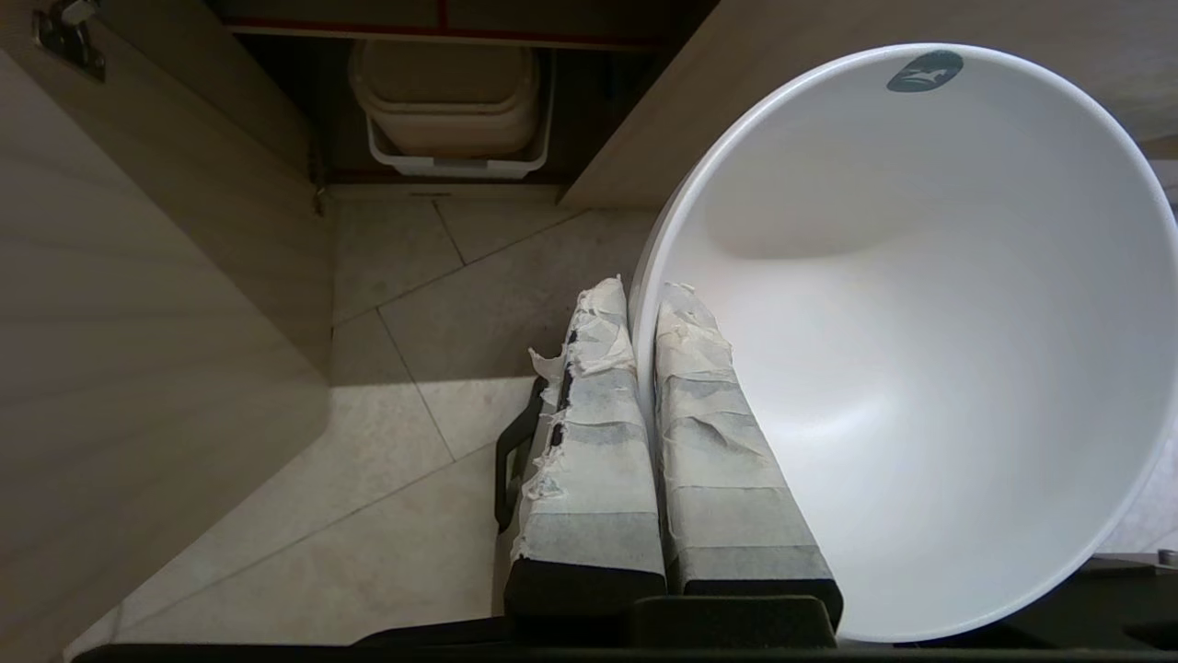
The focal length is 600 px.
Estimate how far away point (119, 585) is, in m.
0.434
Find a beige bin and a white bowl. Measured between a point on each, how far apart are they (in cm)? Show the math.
Beige bin: at (447, 95), depth ≈ 75.6 cm
White bowl: at (914, 238), depth ≈ 16.4 cm
Difference across the image ≈ 39.0 cm
Depth difference = 75.6 − 16.4 = 59.2 cm
Total distance = √(difference across the image² + depth difference²) = √(39.0² + 59.2²) = 70.9 cm
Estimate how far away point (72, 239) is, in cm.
37.1
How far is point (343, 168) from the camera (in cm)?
97.3
